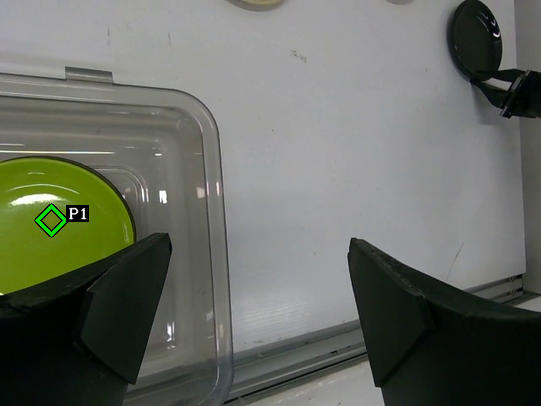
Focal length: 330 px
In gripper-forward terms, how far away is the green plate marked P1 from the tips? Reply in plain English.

In the pointing direction, the distance still to close between the jaws and the green plate marked P1 is 95 mm.

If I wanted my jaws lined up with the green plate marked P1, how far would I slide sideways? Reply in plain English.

Seen from the wrist camera, the green plate marked P1 is offset from the fingertips by 193 mm to the left.

